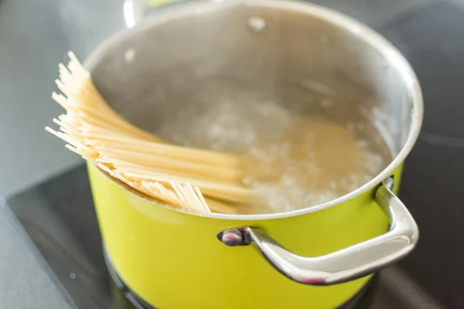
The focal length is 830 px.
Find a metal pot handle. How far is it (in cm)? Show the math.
Pixel: (341, 258)
Edges: (223, 242), (418, 235)
Size in pixels = √((418 − 223)² + (242 − 235)²) = 195 px
Real size ≈ 9.4 cm
Distance from the camera = focal length × real size / size in pixels = 830 × 9.4 / 195 = 40.0 cm
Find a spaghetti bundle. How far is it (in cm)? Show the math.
Pixel: (143, 151)
Edges: (52, 96), (242, 203)
Size in pixels = √((242 − 52)² + (203 − 96)²) = 218 px
Real size ≈ 12.8 cm
Distance from the camera = focal length × real size / size in pixels = 830 × 12.8 / 218 = 48.7 cm
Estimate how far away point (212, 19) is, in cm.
58.6
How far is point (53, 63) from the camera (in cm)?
69.1
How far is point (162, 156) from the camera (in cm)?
49.3
